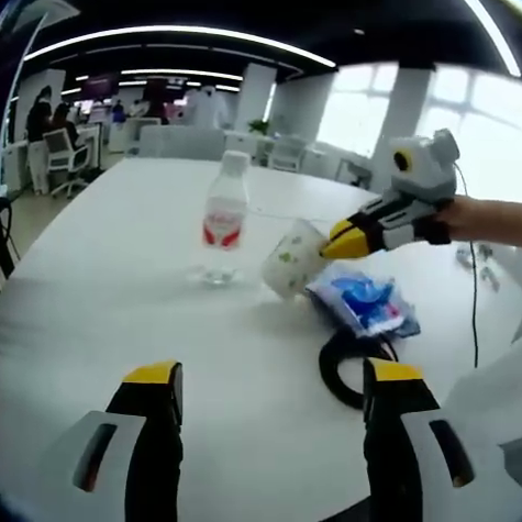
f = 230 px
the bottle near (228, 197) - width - 4.9 cm
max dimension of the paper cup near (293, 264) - 8.3 cm
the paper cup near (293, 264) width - 5.5 cm
